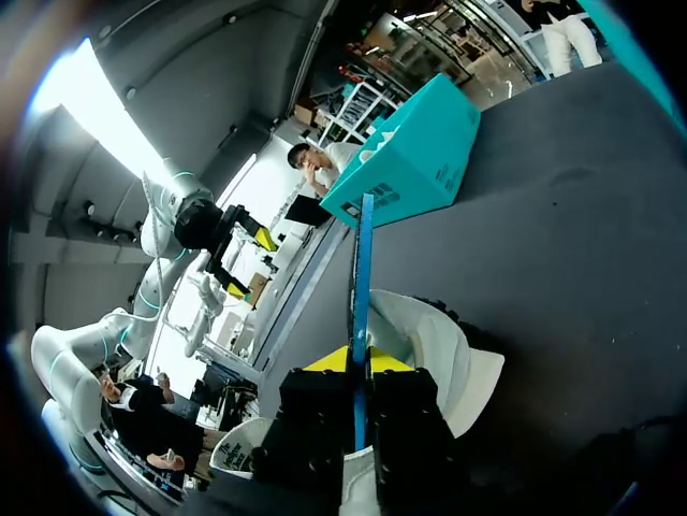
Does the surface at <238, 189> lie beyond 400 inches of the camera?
no

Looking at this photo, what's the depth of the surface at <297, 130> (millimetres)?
4389 millimetres

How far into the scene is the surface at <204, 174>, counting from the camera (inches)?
143.4 inches

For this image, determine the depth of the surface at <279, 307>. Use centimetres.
116.0 centimetres

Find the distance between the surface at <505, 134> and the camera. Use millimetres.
282 millimetres

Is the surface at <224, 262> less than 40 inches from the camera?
no

